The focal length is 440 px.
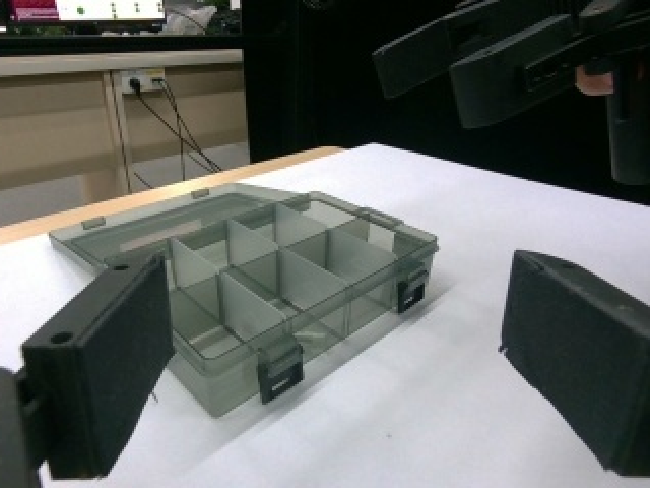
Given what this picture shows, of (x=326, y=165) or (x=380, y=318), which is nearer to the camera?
(x=380, y=318)

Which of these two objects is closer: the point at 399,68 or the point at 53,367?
the point at 53,367

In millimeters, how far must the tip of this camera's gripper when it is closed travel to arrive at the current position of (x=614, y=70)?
129

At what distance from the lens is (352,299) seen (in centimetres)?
26.1

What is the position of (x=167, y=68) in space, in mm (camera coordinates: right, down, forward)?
(-439, -490, 1196)

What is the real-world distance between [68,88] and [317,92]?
63.2cm

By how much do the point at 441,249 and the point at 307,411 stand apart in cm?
22.5

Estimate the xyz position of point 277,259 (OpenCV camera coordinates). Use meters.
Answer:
(-0.033, 0.010, 0.301)

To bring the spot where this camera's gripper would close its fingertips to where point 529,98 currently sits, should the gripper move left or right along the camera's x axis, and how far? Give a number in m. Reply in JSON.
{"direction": "right", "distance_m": 0.063}

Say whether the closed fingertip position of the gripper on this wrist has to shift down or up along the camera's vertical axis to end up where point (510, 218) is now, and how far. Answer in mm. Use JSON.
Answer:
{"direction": "up", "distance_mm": 33}

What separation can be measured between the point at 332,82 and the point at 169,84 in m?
0.466

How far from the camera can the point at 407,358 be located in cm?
26.7

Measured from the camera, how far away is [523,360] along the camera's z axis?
8.5 cm

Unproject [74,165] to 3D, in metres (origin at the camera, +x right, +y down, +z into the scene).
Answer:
(-0.663, -0.207, 1.121)

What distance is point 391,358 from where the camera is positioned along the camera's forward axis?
266 mm

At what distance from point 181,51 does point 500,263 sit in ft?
3.640

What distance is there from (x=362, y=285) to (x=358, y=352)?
0.042m

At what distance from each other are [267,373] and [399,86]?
0.157 m

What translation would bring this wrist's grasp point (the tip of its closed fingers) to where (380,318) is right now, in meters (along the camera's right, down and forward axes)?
(0.033, 0.044, 0.189)

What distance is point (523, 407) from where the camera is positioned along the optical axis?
23.7 centimetres

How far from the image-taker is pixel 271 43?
3.893 feet

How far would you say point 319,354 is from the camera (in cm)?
26.4

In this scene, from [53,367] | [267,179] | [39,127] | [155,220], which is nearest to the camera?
[53,367]

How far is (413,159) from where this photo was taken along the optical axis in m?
0.676

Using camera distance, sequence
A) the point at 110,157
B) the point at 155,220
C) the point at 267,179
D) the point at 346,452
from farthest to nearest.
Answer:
the point at 110,157
the point at 267,179
the point at 155,220
the point at 346,452

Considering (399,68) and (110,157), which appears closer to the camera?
(399,68)

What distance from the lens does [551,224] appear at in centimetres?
46.3
